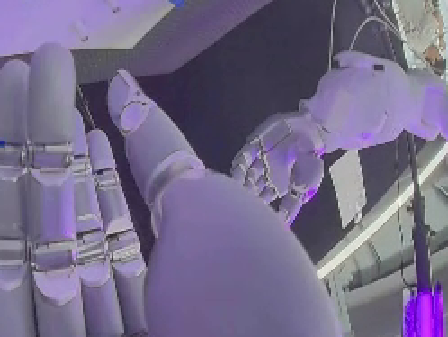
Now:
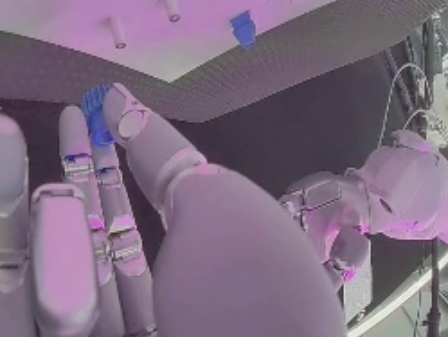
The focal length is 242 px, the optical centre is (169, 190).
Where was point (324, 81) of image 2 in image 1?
[280, 6]
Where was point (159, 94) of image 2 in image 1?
[127, 59]
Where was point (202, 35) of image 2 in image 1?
[144, 8]
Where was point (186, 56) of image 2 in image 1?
[137, 26]
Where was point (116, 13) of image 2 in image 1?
[77, 19]
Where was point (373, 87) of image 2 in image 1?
out of view
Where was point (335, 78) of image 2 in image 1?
[290, 0]
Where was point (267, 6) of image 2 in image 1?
out of view
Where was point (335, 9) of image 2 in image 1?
out of view
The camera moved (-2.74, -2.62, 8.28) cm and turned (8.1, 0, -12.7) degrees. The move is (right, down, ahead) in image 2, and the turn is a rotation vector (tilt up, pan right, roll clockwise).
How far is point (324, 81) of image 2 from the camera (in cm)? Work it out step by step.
In image 1: (280, 6)
Lens distortion: too large to triangulate
Depth by eye ≈ 60.2 cm
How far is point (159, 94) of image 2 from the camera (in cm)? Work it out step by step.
In image 1: (127, 59)
Lens distortion: too large to triangulate
Depth by eye ≈ 35.2 cm
